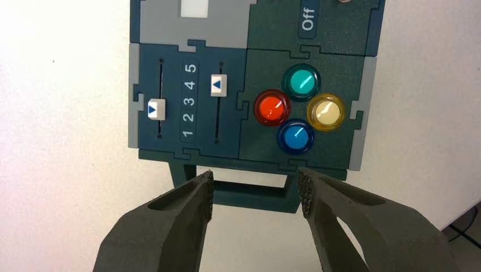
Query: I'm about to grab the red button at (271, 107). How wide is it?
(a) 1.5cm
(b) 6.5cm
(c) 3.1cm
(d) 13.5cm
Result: (c)
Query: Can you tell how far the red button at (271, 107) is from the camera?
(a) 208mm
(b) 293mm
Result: (a)
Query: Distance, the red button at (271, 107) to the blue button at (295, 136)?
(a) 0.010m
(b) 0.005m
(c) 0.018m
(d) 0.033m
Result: (d)
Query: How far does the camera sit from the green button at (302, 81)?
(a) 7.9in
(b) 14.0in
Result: (a)
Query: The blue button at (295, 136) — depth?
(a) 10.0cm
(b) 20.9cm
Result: (b)
